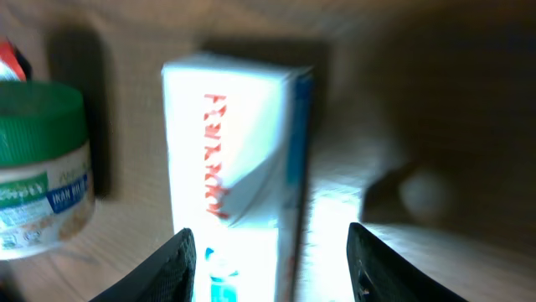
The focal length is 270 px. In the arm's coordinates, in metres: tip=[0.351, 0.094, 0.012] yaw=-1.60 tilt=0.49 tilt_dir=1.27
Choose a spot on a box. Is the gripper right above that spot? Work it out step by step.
Box: pixel (237, 100)
Where the gripper would land: (269, 243)
Error right in the picture ≈ -0.009 m
Error up in the picture ≈ 0.051 m
Picture right, in the arm's axes = (cos(yaw), sin(yaw)) = (cos(-1.60), sin(-1.60)) = (-0.029, -1.000)
Picture up, in the arm's axes = (-sin(yaw), cos(yaw)) = (1.000, -0.029)
Move = error right × picture right + error up × picture up = -0.009 × (-0.029, -1.000) + 0.051 × (1.000, -0.029) = (0.051, 0.008) m
Goal = tip + move = (0.351, 0.094) + (0.051, 0.008) = (0.402, 0.102) m
Distance to move = √(0.051² + 0.008²) = 0.052 m
Lined up (within 0.02 m)? 0.052 ≥ 0.02, so no
